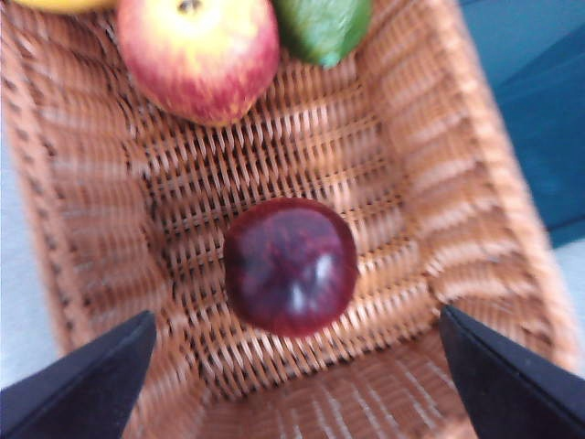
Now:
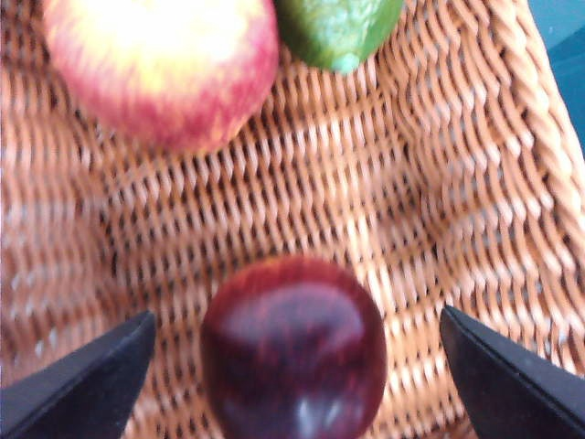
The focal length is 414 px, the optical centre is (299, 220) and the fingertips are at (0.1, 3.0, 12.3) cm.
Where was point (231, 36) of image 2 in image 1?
[247, 36]
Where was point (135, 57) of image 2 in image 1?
[184, 49]
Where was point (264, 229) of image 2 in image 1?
[268, 187]
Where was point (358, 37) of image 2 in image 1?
[338, 39]
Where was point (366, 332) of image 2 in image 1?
[341, 241]
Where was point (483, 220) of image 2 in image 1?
[435, 176]
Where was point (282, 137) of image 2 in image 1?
[282, 117]
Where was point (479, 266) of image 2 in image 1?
[433, 213]
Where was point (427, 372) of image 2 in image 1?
[395, 299]
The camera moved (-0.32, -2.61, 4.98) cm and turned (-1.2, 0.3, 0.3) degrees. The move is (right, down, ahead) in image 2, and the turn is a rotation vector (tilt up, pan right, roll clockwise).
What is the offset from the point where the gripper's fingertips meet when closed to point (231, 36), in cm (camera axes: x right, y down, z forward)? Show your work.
Match in image 1: (247, 36)
Lens distortion: small
Corrected for the turn = (247, 36) rotated by (1.2, -0.3, -0.3) degrees = (243, 26)
Disparity in x = 243 - 231 = 12 px
Pixels from centre = 243 - 299 = -56 px
Depth = (focal length × move right - pixels from centre × move ahead) / disparity = (414 × (-0.32) - (-56) × 4.98) / 12 = (-132.48 - (-278.88)) / 12 = 146.4 / 12 = 12.2 cm
Right of the camera = (x - centre x) × depth / focal length = (231 - 299) × 12.2 / 414 = -2.0 cm
Down from the camera = (y - centre y) × depth / focal length = (36 - 220) × 12.2 / 414 = -5.4 cm
Offset = (right, down, depth) - fingertips = (-2.0, -5.4, 12.2) - (0.1, 3.0, 12.3) = (-2.1, -8.4, -0.1) cm
Would the fingertips close on that exact spot? no
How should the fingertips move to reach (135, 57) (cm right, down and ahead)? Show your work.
Match in image 1: (184, 49)
Lens distortion: small
Corrected for the turn = (184, 49) rotated by (1.2, -0.3, -0.3) degrees = (180, 39)
Disparity in x = 180 - 135 = 45 px
Pixels from centre = 180 - 299 = -119 px
Depth = (focal length × move right - pixels from centre × move ahead) / disparity = (414 × (-0.32) - (-119) × 4.98) / 45 = (-132.48 - (-592.62)) / 45 = 460.14 / 45 = 10.2 cm
Right of the camera = (x - centre x) × depth / focal length = (135 - 299) × 10.2 / 414 = -4.0 cm
Down from the camera = (y - centre y) × depth / focal length = (57 - 220) × 10.2 / 414 = -4.0 cm
Offset = (right, down, depth) - fingertips = (-4.0, -4.0, 10.2) - (0.1, 3.0, 12.3) = (-4.1, -7.0, -2.1) cm
Would the fingertips close on that exact spot? no
